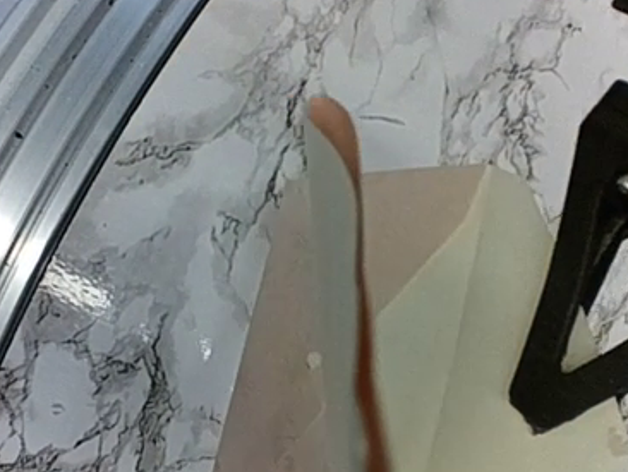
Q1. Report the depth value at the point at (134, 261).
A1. 11.5 in

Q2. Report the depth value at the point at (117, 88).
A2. 11.8 in

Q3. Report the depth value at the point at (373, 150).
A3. 13.4 in

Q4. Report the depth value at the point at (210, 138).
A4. 12.2 in

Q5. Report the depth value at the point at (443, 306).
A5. 6.4 in

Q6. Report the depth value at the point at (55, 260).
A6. 11.0 in

